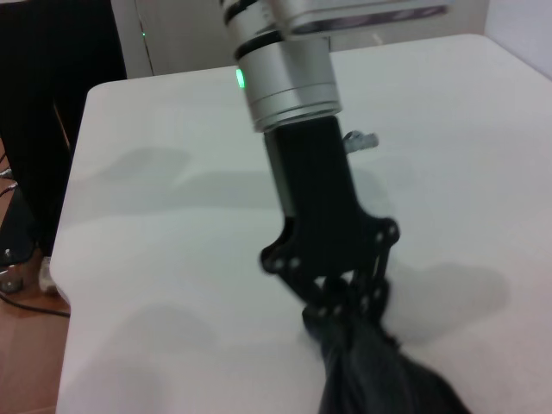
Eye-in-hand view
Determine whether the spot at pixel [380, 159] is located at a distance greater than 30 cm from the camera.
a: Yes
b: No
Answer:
a: Yes
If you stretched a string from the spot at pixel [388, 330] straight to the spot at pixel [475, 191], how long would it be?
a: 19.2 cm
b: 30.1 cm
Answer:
a: 19.2 cm
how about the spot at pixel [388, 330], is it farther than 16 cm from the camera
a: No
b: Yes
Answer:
b: Yes
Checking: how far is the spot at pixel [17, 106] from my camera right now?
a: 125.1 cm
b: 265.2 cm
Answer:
a: 125.1 cm
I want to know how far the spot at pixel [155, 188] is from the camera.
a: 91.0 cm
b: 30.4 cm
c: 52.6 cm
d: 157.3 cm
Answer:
c: 52.6 cm
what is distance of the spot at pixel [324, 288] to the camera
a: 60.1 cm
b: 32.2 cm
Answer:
b: 32.2 cm
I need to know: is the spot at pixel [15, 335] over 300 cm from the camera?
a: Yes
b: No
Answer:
b: No
